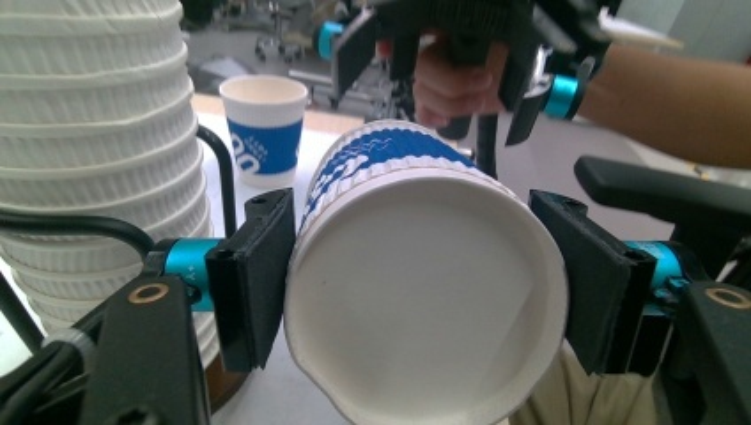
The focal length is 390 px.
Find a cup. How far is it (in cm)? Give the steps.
Location: (266, 117)
Edge pixels: (231, 131), (300, 131)
Span in pixels = 300 - 231 = 69 px
True span ≈ 6.2 cm
Distance = focal length * true span / span in pixels = 390 * 6.2 / 69 = 35.0 cm
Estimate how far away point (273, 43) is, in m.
3.26
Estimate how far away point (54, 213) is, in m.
0.12
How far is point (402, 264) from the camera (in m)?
0.08
